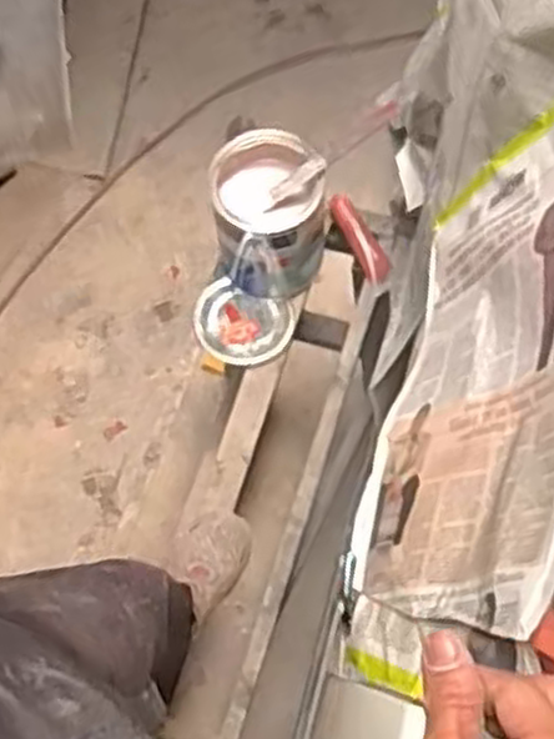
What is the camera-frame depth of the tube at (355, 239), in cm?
152.7
